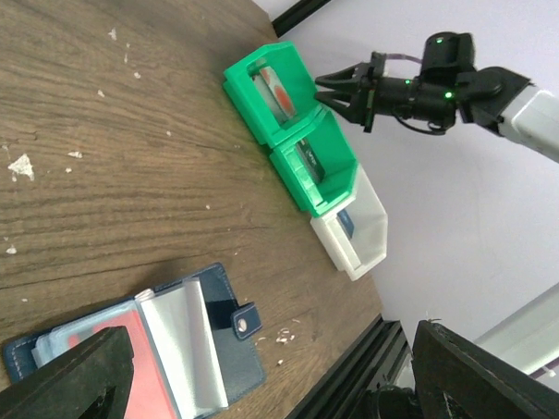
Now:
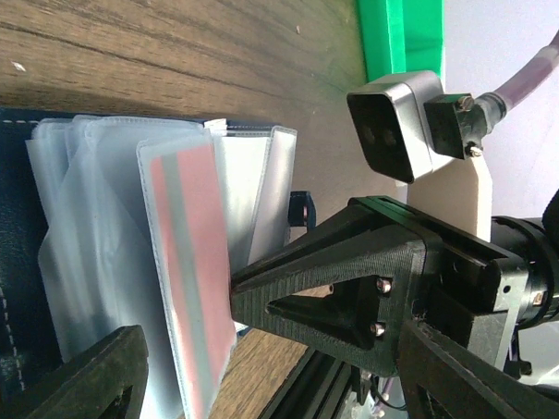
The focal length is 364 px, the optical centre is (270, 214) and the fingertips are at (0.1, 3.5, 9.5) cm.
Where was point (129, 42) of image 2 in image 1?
[80, 267]
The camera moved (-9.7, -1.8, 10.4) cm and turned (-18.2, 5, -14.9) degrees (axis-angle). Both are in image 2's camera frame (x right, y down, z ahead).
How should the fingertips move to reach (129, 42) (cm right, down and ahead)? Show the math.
In image 1: (80, 267)
Lens distortion: small
Without the rotation = (80, 267) rotated by (18.2, -5, 14.9) degrees = (39, 92)
Parallax in x = 39 − 129 = -90 px
Pixels from centre = 39 − 270 = -231 px
Depth = (focal length × move right − pixels from centre × move ahead) / parallax = (364 × (-9.7) − (-231) × 10.4) / (-90) = (-3530.8 − (-2402.4)) / (-90) = -1128.4 / (-90) = 12.5 cm
Right of the camera = (x − centre x) × depth / focal length = (129 − 270) × 12.5 / 364 = -4.8 cm
Down from the camera = (y − centre y) × depth / focal length = (42 − 214) × 12.5 / 364 = -5.9 cm
Offset = (right, down, depth) − fingertips = (-4.8, -5.9, 12.5) − (0.1, 3.5, 9.5) = (-4.9, -9.4, 3.0) cm
Between the fingers? no
